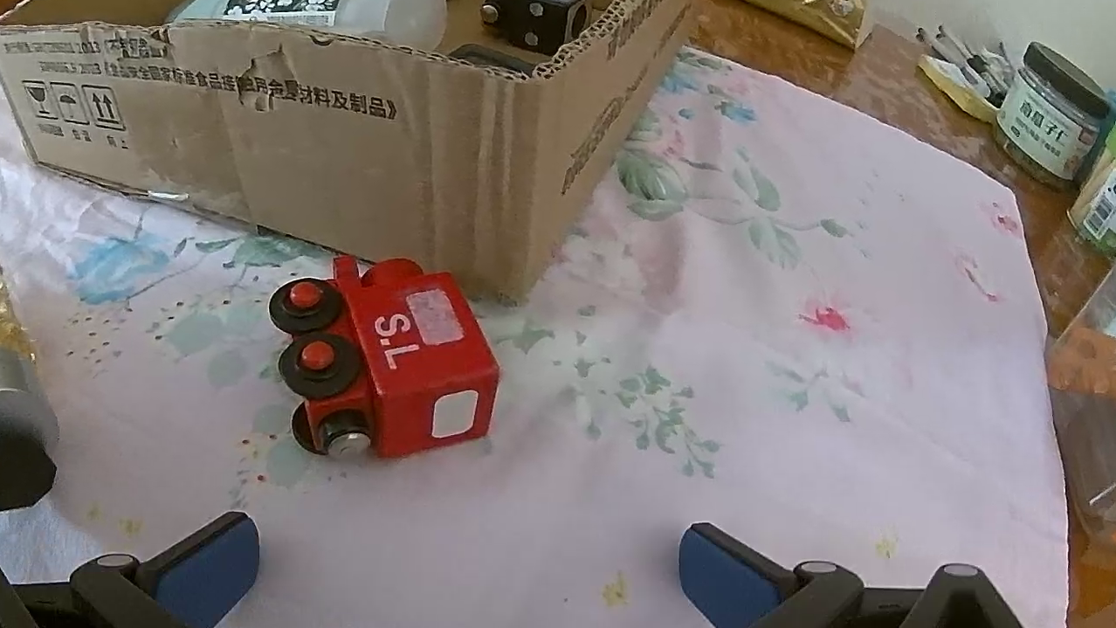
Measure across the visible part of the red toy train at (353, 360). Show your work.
Physical span ≈ 4.9 cm
Endpoints: (281, 377), (482, 331)
Span in pixels = sqrt((482 - 281)^2 + (377 - 331)^2) = 206 px
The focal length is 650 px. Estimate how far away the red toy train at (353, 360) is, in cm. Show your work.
Depth = focal length * physical span / span in pixels = 650 * 4.9 / 206 = 15.5 cm
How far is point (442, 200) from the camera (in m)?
0.17
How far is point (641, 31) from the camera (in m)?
0.20
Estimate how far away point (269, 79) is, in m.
0.16
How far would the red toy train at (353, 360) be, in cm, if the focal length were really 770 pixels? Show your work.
Depth = focal length * physical span / span in pixels = 770 * 4.9 / 206 = 18.3 cm
